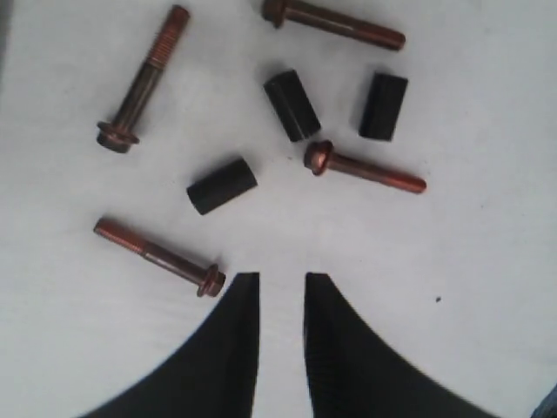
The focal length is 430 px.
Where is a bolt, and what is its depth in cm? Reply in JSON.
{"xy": [161, 256], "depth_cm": 24.0}
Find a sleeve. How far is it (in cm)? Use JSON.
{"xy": [222, 185], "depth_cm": 22.7}
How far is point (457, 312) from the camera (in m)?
0.290
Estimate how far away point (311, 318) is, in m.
0.102
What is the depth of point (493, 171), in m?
0.274
